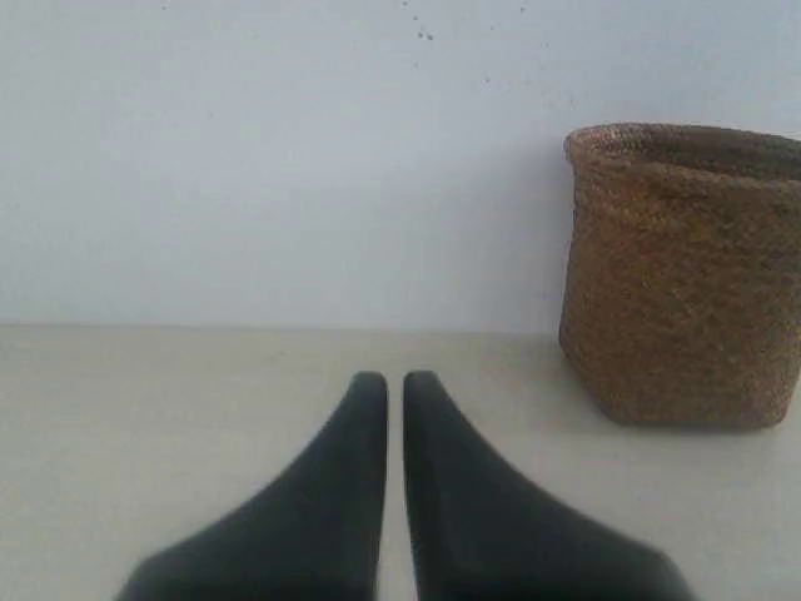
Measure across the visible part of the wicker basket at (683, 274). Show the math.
True size ≈ 30.1 cm
Opposite edges: (678, 425), (686, 125)
Size in pixels = √((686 − 678)² + (425 − 125)²) = 300 px
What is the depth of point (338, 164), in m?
0.638
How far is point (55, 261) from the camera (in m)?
0.680
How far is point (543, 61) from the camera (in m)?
0.604
